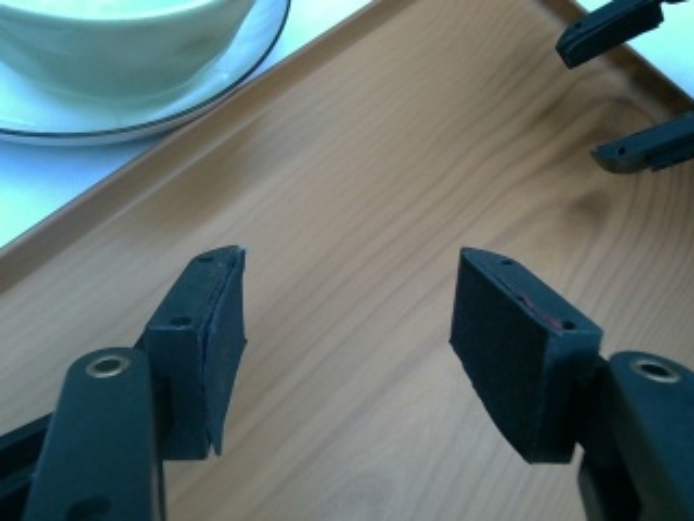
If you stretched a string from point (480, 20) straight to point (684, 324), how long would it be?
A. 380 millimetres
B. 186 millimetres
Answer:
B.
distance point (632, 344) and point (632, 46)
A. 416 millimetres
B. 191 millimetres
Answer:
B.
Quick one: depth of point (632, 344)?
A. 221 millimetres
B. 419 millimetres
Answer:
A.
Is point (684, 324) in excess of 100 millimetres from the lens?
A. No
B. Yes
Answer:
B.
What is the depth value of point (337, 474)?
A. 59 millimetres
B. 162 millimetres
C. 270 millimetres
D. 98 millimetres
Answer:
B.
